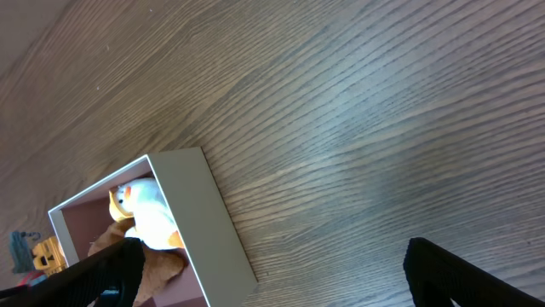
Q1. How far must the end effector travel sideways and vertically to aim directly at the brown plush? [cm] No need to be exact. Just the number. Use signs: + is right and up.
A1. (-14, -21)

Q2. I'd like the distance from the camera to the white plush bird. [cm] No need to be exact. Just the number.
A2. 34

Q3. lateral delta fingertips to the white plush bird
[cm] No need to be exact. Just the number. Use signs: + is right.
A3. -16

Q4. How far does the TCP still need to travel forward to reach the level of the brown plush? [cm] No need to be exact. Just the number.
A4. 19

